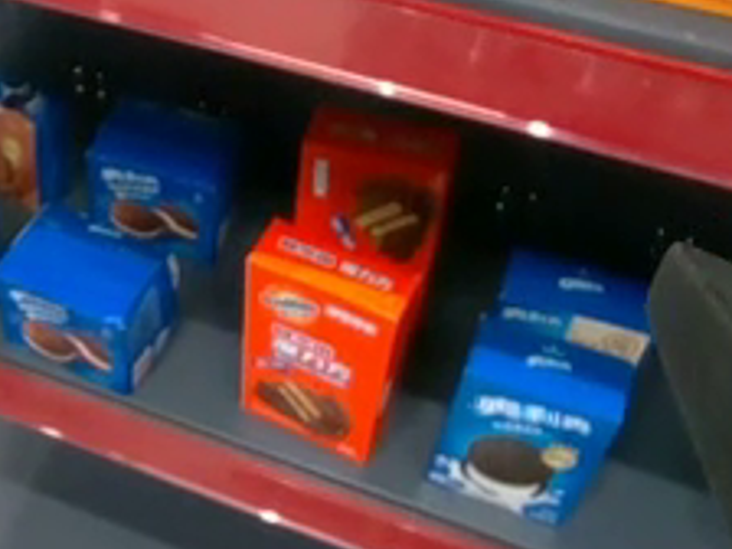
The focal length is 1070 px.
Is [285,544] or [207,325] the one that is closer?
[207,325]

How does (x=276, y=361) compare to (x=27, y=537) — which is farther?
(x=27, y=537)

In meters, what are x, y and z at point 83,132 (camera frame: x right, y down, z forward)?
(-0.247, -0.123, 0.936)

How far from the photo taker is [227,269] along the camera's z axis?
0.893 meters

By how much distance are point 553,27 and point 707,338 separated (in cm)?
35.1

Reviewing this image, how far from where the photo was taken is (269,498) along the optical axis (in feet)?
2.636

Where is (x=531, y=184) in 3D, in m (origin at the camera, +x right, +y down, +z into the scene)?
(0.115, -0.065, 0.860)

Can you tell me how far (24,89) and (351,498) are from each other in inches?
16.45

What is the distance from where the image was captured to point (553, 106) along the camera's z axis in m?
0.470

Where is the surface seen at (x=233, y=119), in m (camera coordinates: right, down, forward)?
(-0.114, -0.129, 0.926)

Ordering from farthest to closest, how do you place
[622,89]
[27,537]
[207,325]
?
[27,537] > [207,325] > [622,89]

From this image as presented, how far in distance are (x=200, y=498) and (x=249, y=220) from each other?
1.345ft

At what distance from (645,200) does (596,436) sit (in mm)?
208

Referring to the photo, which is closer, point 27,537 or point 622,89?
point 622,89

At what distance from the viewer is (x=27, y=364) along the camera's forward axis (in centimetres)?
81.5

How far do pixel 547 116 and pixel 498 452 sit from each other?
33.0 centimetres

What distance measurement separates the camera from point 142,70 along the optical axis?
36.47 inches

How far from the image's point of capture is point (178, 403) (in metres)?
0.814

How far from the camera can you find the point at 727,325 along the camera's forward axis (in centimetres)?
12.5

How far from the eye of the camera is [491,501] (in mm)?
790

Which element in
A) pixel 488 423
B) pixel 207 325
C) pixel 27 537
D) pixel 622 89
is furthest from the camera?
pixel 27 537

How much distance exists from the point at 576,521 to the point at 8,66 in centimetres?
61.8

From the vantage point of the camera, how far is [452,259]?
0.913m
